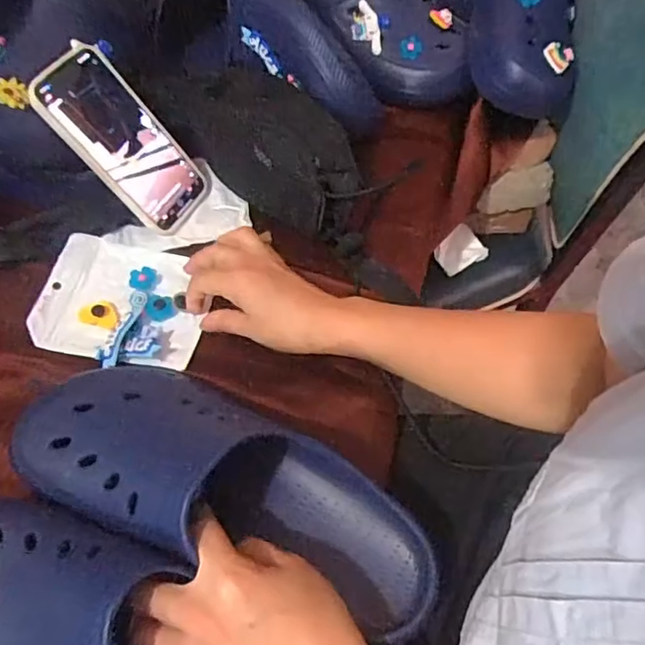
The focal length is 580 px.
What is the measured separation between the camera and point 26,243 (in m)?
0.538

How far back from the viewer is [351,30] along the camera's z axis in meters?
0.655

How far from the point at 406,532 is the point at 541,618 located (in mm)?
139

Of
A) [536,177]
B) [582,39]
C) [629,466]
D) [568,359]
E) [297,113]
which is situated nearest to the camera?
[629,466]

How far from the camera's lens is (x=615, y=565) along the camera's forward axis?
0.745 ft

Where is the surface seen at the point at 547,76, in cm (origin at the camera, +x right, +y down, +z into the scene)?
(22.2, -24.3, 57.1)

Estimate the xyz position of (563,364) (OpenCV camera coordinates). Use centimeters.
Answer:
(17.4, 3.0, 41.6)

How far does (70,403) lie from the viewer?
1.363ft

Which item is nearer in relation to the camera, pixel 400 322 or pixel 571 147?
pixel 400 322

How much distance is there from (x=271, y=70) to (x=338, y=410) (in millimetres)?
369

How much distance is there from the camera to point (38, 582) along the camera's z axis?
13.37 inches

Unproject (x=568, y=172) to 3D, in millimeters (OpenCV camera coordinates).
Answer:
(297, -180, 695)

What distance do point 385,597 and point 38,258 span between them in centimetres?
41.8

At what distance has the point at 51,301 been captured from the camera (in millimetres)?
506

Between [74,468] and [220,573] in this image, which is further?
[74,468]

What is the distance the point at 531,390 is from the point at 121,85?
0.443 metres

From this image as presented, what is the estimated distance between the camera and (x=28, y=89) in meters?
0.474

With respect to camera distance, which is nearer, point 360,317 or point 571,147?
point 360,317

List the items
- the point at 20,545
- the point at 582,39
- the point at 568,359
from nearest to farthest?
1. the point at 20,545
2. the point at 568,359
3. the point at 582,39

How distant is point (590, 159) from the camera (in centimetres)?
64.5

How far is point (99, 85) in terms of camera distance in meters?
0.510

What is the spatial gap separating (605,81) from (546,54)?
66 millimetres

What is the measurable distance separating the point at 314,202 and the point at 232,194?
0.350 feet
